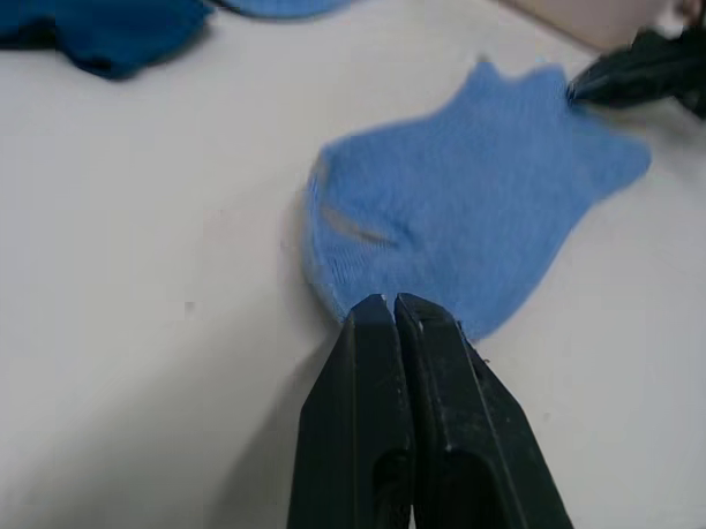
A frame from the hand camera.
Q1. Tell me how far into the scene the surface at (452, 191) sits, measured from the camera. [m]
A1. Somewhere near 0.158m.

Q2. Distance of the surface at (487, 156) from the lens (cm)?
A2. The depth is 18.2cm.

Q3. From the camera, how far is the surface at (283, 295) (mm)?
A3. Around 119mm.

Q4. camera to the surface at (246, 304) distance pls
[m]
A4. It's about 0.114m away.

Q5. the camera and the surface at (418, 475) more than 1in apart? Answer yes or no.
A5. yes

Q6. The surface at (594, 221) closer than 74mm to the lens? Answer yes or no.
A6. no

